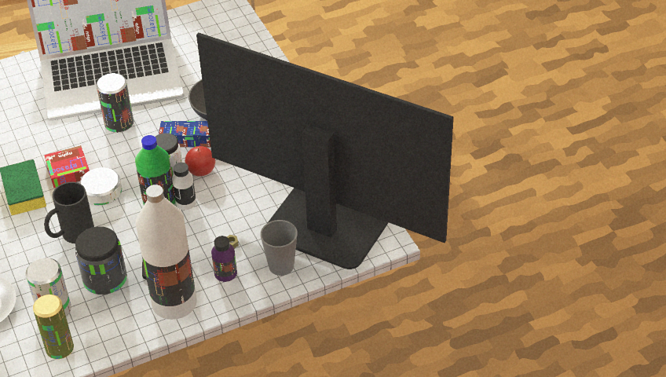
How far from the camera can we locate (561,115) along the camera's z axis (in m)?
3.943

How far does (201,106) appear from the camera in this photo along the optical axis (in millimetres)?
2872

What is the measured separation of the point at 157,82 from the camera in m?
2.929

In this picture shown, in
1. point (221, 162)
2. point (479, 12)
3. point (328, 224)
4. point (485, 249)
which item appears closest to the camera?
point (328, 224)

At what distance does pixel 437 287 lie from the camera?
3.480 metres

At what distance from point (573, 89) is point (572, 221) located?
0.572 m

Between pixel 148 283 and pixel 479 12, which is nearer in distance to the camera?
pixel 148 283

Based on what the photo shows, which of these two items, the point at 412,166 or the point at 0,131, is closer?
the point at 412,166

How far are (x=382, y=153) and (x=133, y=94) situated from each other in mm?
770

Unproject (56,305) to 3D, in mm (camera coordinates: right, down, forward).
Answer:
(-503, 212, 2322)

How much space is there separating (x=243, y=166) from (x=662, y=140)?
1.712 metres

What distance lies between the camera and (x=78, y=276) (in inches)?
100.21

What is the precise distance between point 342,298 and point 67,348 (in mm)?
1190

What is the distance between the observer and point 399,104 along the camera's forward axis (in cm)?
227.4

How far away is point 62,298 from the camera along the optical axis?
2.431m

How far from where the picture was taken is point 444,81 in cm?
406.9

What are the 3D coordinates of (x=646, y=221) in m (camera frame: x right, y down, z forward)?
(0.890, 0.095, 3.627)
